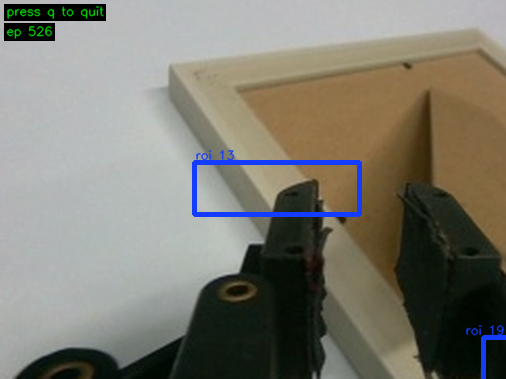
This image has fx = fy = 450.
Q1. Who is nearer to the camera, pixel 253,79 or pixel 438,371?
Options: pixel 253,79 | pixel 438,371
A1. pixel 438,371

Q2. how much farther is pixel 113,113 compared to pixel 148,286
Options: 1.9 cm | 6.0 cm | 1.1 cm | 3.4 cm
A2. 6.0 cm

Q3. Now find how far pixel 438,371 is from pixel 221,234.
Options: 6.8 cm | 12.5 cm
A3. 12.5 cm

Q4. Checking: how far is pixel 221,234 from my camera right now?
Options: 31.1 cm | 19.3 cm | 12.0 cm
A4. 19.3 cm

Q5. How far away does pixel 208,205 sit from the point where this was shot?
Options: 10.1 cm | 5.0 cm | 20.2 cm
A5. 20.2 cm

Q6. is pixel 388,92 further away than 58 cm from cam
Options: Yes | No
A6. No

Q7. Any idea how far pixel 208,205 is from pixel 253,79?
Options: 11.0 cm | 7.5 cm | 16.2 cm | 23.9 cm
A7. 7.5 cm

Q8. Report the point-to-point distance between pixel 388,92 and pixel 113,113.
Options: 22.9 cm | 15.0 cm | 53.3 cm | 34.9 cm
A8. 15.0 cm

